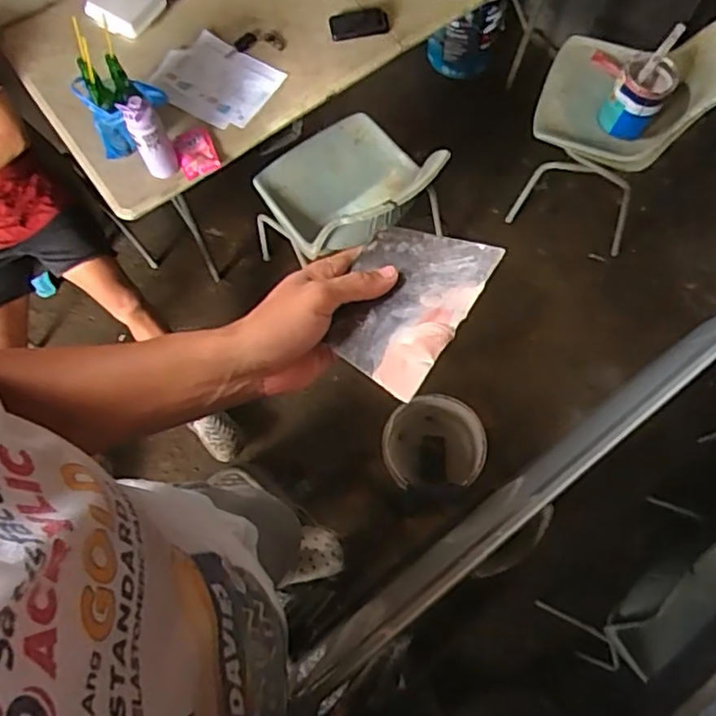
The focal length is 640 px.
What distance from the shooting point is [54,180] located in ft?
6.138

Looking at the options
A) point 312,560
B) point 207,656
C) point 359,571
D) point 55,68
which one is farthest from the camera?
point 359,571

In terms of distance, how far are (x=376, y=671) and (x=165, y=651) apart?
2.695 feet

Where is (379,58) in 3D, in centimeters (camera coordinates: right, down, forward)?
(5.8, -81.1, 173.0)

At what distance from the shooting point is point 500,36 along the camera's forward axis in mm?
2380

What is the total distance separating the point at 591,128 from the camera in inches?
78.55

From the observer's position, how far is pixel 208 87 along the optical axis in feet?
5.554

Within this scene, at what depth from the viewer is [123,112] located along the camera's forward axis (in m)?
1.436

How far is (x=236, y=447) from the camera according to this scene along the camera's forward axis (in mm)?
2048

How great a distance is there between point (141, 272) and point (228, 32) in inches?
36.05

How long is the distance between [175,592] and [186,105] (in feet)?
5.143

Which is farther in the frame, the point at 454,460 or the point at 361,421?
the point at 361,421

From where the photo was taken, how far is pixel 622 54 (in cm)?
204.7

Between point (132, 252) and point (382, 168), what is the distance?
95.4cm

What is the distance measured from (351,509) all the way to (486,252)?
1.711 metres

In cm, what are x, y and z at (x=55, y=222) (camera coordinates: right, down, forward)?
(-84.7, -38.0, 178.8)

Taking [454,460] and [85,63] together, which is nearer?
[85,63]

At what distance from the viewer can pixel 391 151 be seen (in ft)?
6.480

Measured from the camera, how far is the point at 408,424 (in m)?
2.066

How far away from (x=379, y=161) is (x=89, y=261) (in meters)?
0.921

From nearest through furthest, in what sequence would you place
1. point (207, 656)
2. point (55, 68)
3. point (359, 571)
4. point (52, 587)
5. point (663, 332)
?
point (52, 587)
point (207, 656)
point (55, 68)
point (359, 571)
point (663, 332)

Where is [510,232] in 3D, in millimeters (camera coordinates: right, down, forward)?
(577, -476, 2414)

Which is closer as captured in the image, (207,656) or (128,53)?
(207,656)
